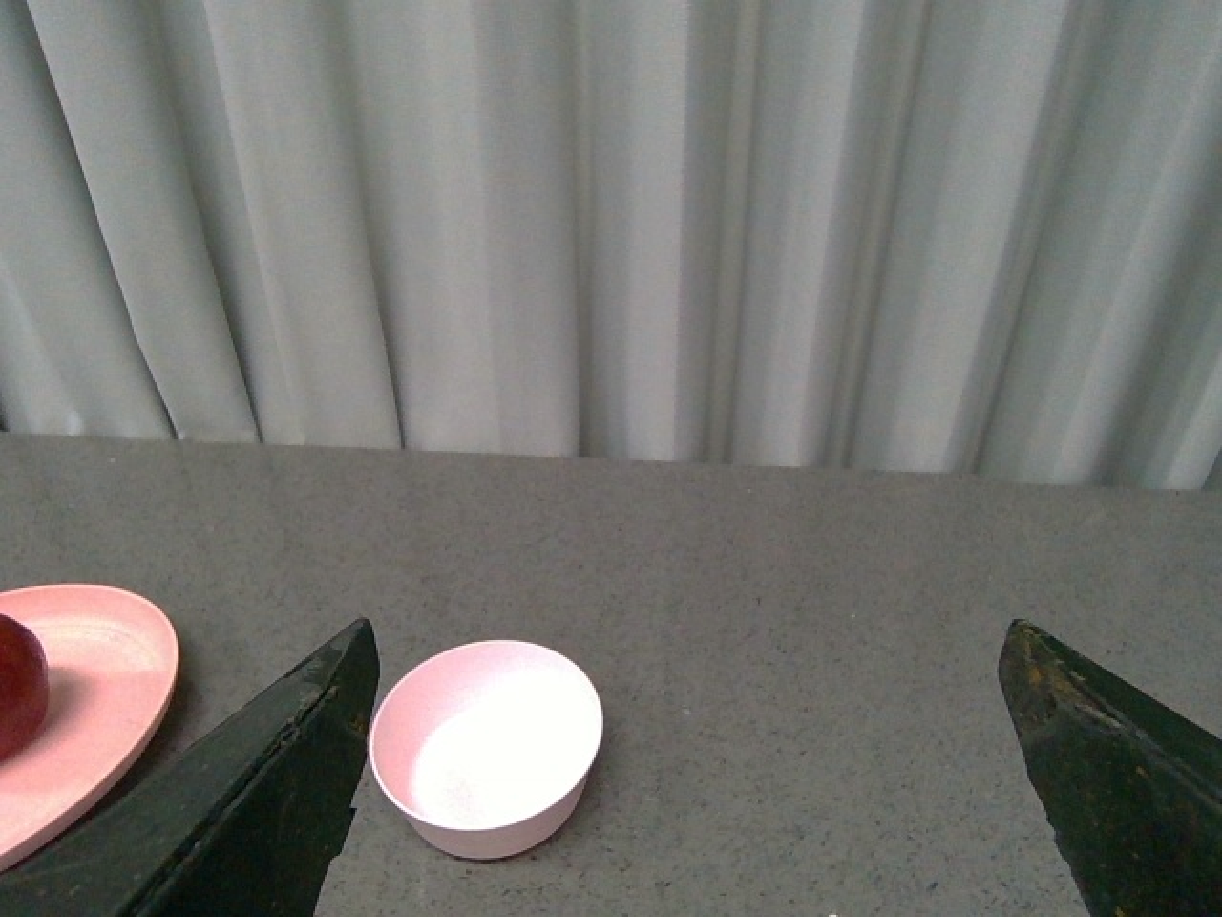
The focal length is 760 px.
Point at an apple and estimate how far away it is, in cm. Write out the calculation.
Pixel: (16, 690)
Endpoints: (24, 627), (24, 747)
Span in pixels = 747 - 627 = 120 px
Actual span ≈ 6.8 cm
Distance = focal length · actual span / span in pixels = 760 · 6.8 / 120 = 43.1 cm
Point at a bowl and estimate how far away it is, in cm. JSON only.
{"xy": [487, 747], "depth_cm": 44.1}
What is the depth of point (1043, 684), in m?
0.090
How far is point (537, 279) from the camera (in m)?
0.655
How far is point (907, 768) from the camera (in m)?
0.428
